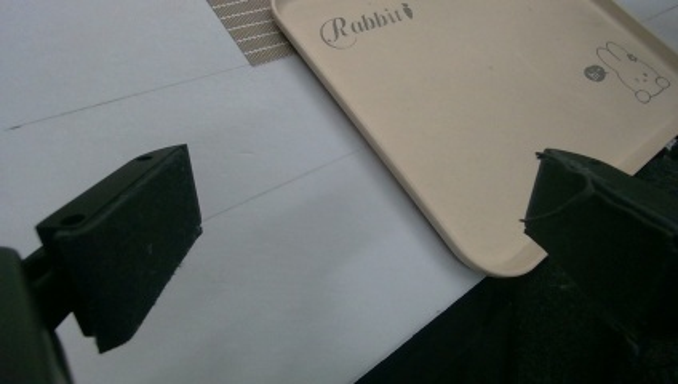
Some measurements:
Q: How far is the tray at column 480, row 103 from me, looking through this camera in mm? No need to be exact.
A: 268 mm
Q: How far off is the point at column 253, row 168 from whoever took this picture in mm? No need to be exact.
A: 200 mm
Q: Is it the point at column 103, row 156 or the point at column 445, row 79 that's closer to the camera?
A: the point at column 103, row 156
